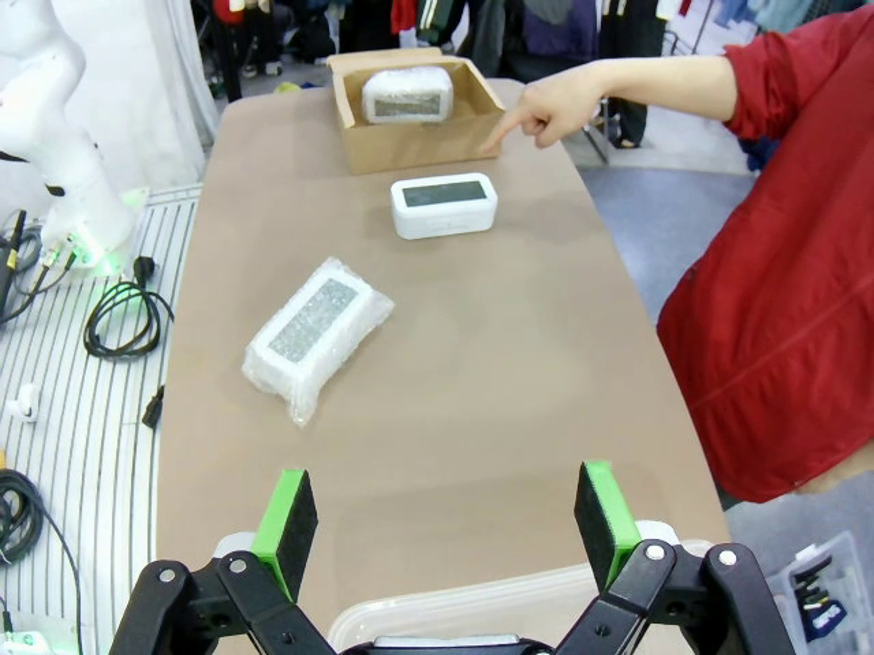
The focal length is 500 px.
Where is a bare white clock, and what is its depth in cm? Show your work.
Position in the image: (444, 205)
Endpoints: (392, 212), (498, 200)
Size in pixels = sqrt((498 - 392)**2 + (212 - 200)**2) = 107 px
Physical size ~ 13.9 cm
Depth = focal length * physical size / size in pixels = 500 * 13.9 / 107 = 65.0 cm
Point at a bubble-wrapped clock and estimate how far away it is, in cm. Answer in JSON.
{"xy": [316, 335], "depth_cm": 49.7}
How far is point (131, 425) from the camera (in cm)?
61.8
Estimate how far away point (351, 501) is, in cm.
46.0
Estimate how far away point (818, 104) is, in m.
0.408
